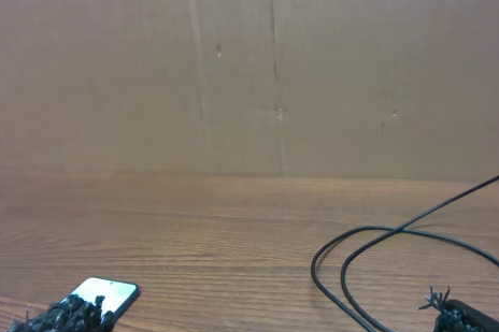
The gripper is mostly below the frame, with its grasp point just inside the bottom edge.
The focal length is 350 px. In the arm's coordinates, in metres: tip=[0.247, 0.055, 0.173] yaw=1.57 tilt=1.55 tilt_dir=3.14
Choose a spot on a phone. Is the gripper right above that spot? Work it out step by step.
Phone: pixel (120, 291)
Going straight down, the gripper lands: below the image
Offset right in the image ≈ -0.176 m
Offset up in the image ≈ 0.221 m
Image right, in the arm's axes = (cos(yaw), sin(yaw)) = (cos(1.57), sin(1.57)) = (0.001, 1.000)
Image up, in the arm's axes = (-sin(yaw), cos(yaw)) = (-1.000, 0.001)
Move = offset right * image right + offset up * image up = -0.176 * (0.001, 1.000) + 0.221 * (-1.000, 0.001) = (-0.221, -0.176) m
Goal = tip + move = (0.247, 0.055) + (-0.221, -0.176) = (0.026, -0.121) m
Distance to move = sqrt((-0.221)^2 + (-0.176)^2) = 0.283 m
Lined up (within 0.02 m)? 0.283 >= 0.02, so no
